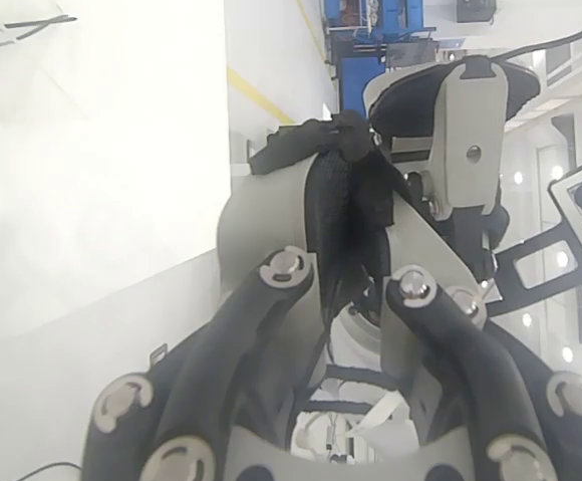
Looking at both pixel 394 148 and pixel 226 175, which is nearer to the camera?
pixel 394 148

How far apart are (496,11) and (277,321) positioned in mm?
5872

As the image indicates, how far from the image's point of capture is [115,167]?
14.91 inches

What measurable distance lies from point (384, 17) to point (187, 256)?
558.0cm

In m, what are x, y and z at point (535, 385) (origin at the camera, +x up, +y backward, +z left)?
(-0.024, -0.075, -0.042)

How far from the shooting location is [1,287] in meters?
0.282

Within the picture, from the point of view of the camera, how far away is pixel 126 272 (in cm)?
39.7

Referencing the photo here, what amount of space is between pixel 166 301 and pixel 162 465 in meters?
1.890

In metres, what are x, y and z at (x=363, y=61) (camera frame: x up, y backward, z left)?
(2.424, -5.640, -0.989)

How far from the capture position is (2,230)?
279mm

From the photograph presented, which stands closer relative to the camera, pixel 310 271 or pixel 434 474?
pixel 434 474

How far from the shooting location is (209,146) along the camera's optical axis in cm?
55.8

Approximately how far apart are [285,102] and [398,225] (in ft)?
12.286

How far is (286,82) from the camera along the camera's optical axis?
12.097ft

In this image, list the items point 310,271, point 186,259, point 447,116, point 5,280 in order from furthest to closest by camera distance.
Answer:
point 186,259
point 5,280
point 447,116
point 310,271

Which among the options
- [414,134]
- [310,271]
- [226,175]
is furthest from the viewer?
[226,175]

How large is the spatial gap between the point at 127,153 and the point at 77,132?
2.43 inches

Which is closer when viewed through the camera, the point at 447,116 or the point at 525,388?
the point at 525,388

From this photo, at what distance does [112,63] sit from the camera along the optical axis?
0.366 m

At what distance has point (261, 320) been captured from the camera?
90mm

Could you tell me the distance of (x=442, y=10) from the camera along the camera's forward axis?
489.4 cm

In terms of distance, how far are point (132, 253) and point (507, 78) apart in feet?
1.141

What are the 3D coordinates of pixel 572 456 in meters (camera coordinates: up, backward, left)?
(-0.032, -0.066, -0.042)
